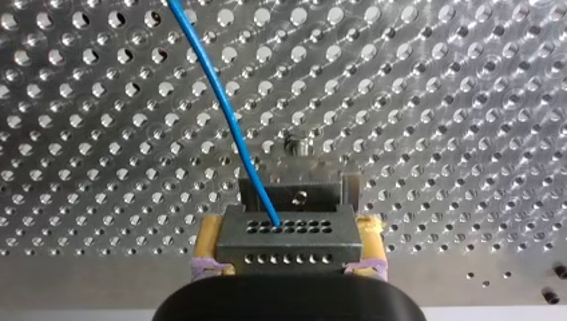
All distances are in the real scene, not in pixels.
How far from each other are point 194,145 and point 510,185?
21.4 cm

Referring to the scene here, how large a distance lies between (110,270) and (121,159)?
107mm

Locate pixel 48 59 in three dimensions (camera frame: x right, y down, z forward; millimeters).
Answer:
(-135, -64, 231)

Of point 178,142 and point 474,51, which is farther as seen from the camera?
point 178,142

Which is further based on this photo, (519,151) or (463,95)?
(519,151)

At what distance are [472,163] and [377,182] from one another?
0.06 m

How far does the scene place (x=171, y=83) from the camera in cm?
23.9

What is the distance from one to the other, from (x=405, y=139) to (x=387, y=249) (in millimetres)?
94

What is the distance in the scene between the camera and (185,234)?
11.85 inches

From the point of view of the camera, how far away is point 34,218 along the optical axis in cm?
29.4

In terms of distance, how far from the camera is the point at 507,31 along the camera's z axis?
223mm

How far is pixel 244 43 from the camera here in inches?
8.89

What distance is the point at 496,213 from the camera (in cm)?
29.0

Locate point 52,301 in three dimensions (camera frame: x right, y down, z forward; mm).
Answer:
(-196, 110, 341)

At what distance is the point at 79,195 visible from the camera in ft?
0.93

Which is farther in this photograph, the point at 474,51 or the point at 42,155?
the point at 42,155

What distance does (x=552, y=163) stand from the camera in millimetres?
267

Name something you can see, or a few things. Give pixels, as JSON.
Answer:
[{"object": "grey metal connector", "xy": [288, 232]}]
